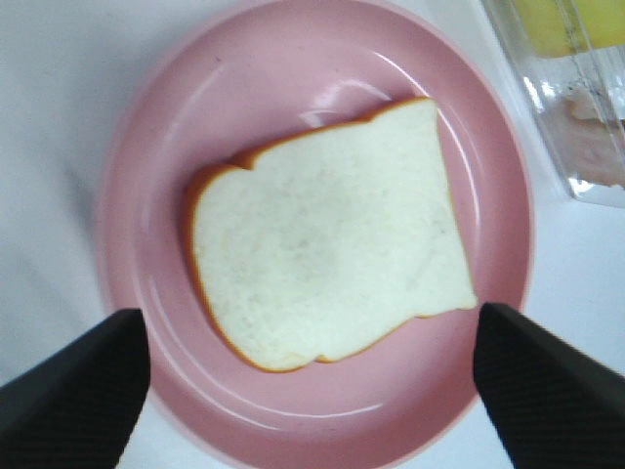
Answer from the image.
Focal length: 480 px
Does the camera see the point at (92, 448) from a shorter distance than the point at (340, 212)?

yep

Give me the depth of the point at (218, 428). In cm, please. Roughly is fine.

about 20 cm

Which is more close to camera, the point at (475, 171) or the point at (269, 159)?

the point at (269, 159)

